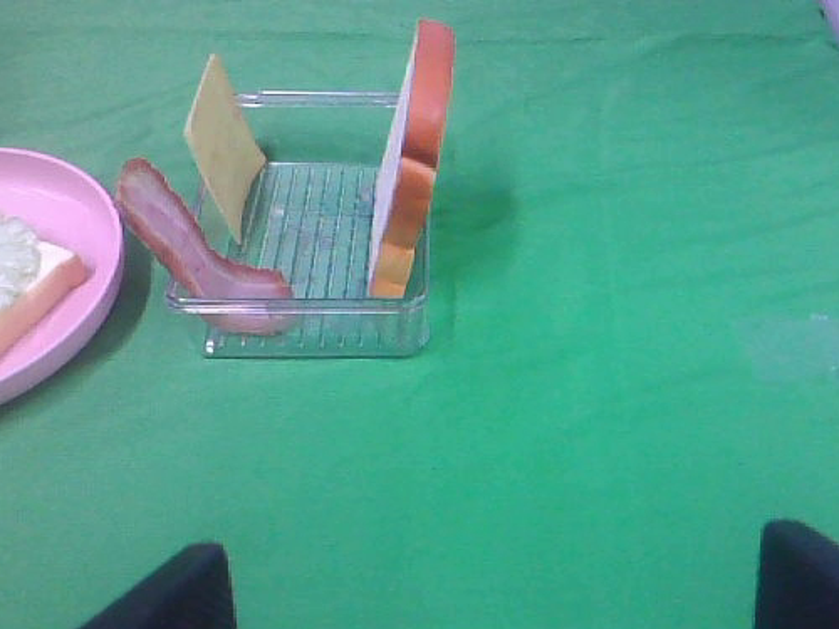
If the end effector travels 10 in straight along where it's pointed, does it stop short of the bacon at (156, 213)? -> yes
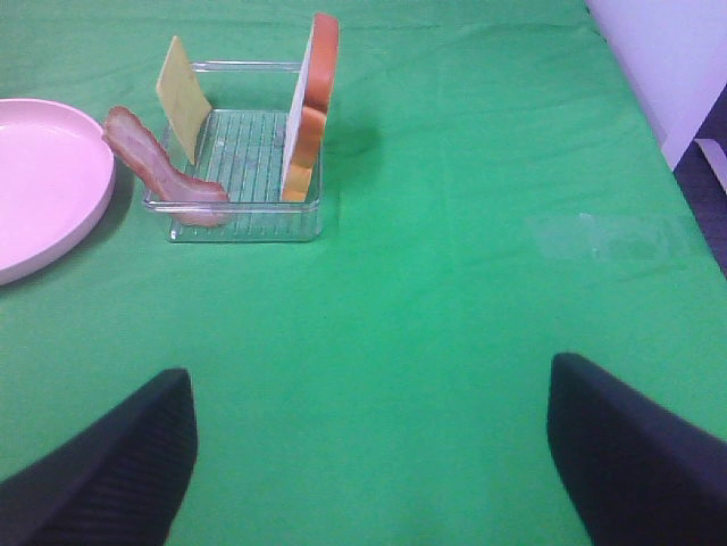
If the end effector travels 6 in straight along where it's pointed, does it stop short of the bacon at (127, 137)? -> yes
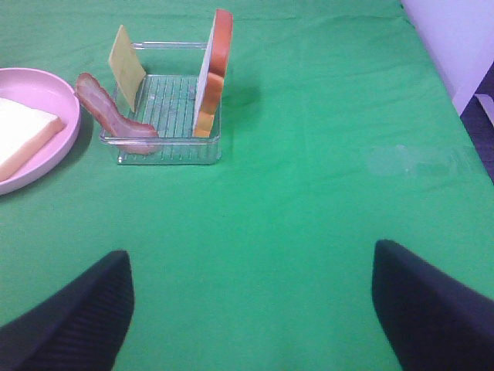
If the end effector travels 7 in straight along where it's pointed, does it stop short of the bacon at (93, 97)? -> yes
